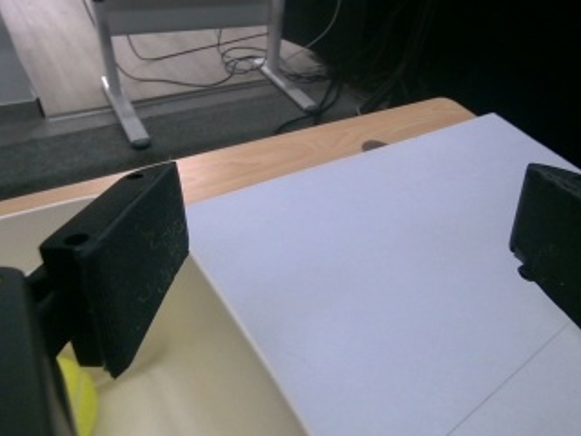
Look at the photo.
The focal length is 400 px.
(1) Looking at this photo, what's the depth of the surface at (128, 389), in cm?
Solution: 27.7 cm
(2) How far away does the surface at (433, 360) sit from the point where this was shot, in cm?
Solution: 31.4 cm
(3) Compare the depth of the surface at (516, 367) and the surface at (198, 60). Which is farther?
Solution: the surface at (198, 60)
